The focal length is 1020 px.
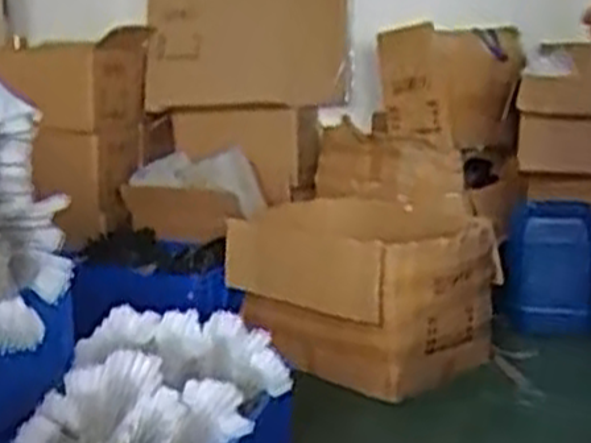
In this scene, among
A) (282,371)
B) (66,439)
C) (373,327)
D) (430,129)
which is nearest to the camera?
(66,439)

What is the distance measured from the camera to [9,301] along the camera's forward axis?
5.606 ft

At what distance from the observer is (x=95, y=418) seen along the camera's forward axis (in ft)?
6.034

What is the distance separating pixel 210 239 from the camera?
2.878 metres

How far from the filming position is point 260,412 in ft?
6.344

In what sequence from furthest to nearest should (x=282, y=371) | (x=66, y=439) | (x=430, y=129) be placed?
1. (x=430, y=129)
2. (x=282, y=371)
3. (x=66, y=439)

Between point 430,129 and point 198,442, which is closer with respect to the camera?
point 198,442

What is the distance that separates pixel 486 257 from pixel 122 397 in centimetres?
103.0

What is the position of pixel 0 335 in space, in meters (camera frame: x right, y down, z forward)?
(-0.501, 0.194, 1.721)

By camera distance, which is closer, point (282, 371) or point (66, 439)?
point (66, 439)

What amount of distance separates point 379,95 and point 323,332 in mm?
649

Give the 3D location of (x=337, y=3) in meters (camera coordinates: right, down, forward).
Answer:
(0.114, -0.600, 2.807)

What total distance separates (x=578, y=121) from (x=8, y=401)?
5.931 ft

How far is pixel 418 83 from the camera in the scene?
8.427ft

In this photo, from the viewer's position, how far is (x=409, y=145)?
286.4 centimetres

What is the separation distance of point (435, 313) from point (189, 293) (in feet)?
2.122

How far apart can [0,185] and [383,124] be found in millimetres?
1354

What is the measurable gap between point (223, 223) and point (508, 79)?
86.9 cm

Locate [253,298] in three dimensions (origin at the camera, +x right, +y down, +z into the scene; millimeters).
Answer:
(-113, 210, 2787)

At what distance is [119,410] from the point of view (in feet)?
6.011

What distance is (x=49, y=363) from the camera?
6.071 ft

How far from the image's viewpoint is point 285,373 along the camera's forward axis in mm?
2006

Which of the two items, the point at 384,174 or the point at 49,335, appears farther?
the point at 384,174
